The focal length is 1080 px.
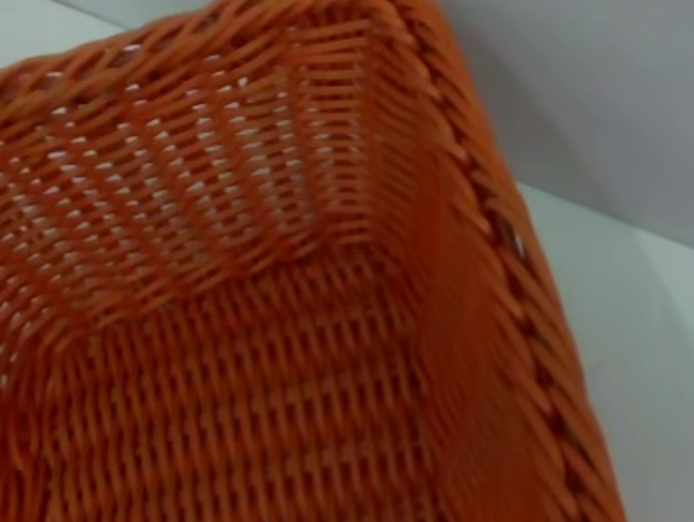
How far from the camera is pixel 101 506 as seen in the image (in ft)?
1.11

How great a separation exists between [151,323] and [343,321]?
0.07 meters

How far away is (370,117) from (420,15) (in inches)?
1.66

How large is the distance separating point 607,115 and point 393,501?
0.413 feet

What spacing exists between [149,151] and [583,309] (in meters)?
0.14

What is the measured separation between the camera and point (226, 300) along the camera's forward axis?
14.72 inches

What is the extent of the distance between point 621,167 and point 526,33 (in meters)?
0.05

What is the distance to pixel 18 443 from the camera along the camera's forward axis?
0.36 m

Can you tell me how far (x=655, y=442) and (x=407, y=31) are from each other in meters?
0.13

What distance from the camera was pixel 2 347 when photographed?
374mm

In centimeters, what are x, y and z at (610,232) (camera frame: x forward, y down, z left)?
(34.7, -0.9, -8.5)

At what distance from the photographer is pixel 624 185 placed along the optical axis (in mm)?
329

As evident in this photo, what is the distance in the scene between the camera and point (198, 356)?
1.199ft

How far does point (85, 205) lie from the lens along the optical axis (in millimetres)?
348

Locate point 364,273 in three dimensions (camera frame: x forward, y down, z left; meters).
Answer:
(0.365, 0.004, -0.006)

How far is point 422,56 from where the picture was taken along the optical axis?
293mm

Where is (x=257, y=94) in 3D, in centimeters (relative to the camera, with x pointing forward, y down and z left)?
(32.8, -5.0, 2.7)

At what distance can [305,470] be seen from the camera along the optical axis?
0.33 m
